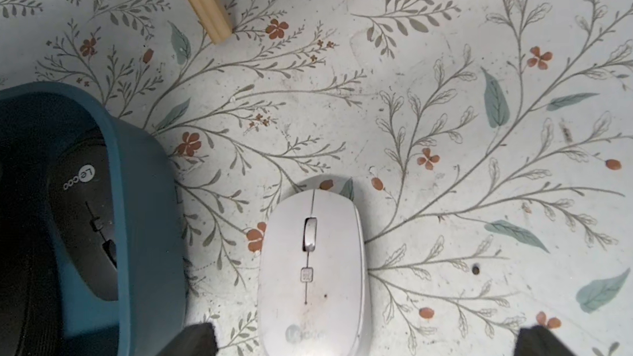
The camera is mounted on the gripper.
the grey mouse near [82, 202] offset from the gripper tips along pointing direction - 11.2 cm
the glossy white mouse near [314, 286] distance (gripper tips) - 10.8 cm
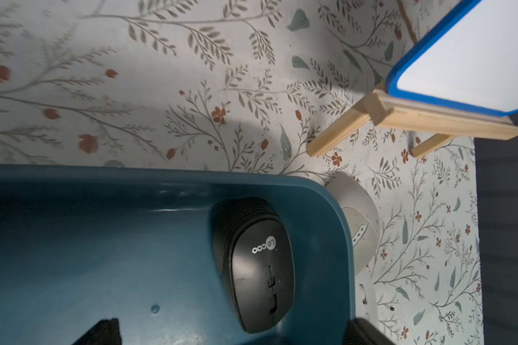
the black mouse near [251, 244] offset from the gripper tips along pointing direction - 7.2 cm
